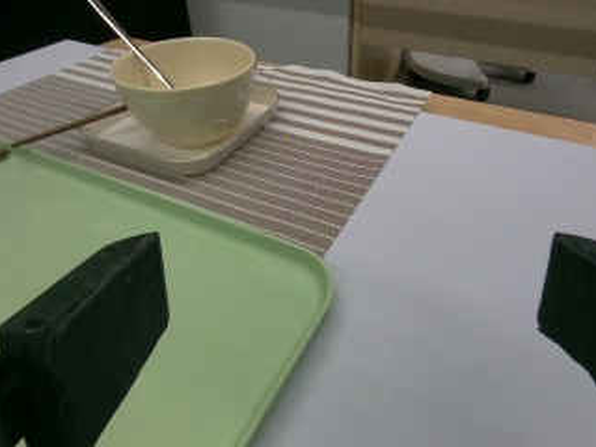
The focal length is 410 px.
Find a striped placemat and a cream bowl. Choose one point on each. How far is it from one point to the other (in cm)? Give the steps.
Striped placemat: at (291, 183), depth ≈ 32.5 cm
Cream bowl: at (189, 114), depth ≈ 31.8 cm
Offset in the image plane ≈ 9.7 cm
Depth offset = 32.5 − 31.8 = 0.7 cm
Distance = √(offset in the image plane² + depth offset²) = √(9.7² + 0.7²) = 9.7 cm
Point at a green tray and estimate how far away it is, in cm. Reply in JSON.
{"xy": [15, 222], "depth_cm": 28.9}
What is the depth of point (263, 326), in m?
0.22
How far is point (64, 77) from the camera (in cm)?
49.7
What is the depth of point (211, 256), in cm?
26.3
